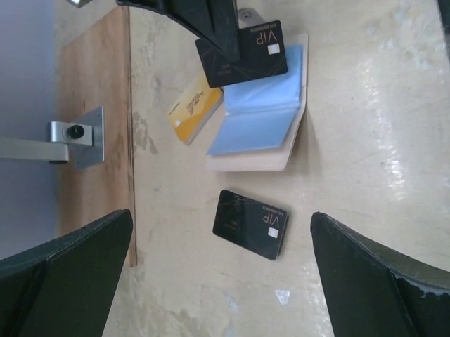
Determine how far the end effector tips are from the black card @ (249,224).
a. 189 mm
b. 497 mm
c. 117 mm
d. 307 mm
a.
